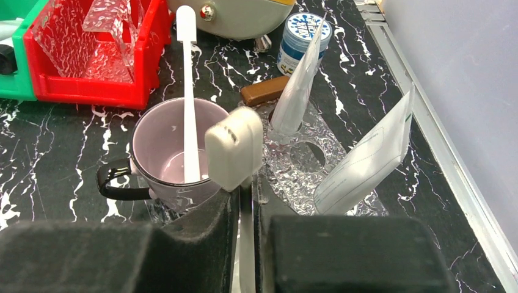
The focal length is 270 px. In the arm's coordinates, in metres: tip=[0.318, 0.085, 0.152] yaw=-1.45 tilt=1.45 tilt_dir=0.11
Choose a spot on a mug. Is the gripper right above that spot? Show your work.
Mug: at (153, 162)
Where the gripper would land: (245, 180)
Error right in the picture ≈ -0.082 m
Error up in the picture ≈ 0.057 m
Picture right, in the arm's axes = (cos(yaw), sin(yaw)) = (cos(-1.45), sin(-1.45)) = (0.121, -0.993)
Picture up, in the arm's axes = (-sin(yaw), cos(yaw)) = (0.993, 0.121)
Move = error right * picture right + error up * picture up = -0.082 * (0.121, -0.993) + 0.057 * (0.993, 0.121) = (0.047, 0.088) m
Goal = tip + move = (0.318, 0.085) + (0.047, 0.088) = (0.365, 0.173) m
Length of the move = sqrt(0.047^2 + 0.088^2) = 0.100 m
Lined up (within 0.02 m)? 0.100 >= 0.02, so no
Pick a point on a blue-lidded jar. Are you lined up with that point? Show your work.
Blue-lidded jar: at (303, 22)
Where the gripper would land: (245, 180)
Error right in the picture ≈ 0.076 m
Error up in the picture ≈ 0.268 m
Picture right, in the arm's axes = (cos(yaw), sin(yaw)) = (cos(-1.45), sin(-1.45)) = (0.121, -0.993)
Picture up, in the arm's axes = (-sin(yaw), cos(yaw)) = (0.993, 0.121)
Move = error right * picture right + error up * picture up = 0.076 * (0.121, -0.993) + 0.268 * (0.993, 0.121) = (0.275, -0.043) m
Goal = tip + move = (0.318, 0.085) + (0.275, -0.043) = (0.593, 0.042) m
Length of the move = sqrt(0.275^2 + (-0.043)^2) = 0.278 m
Lined up (within 0.02 m)? 0.278 >= 0.02, so no
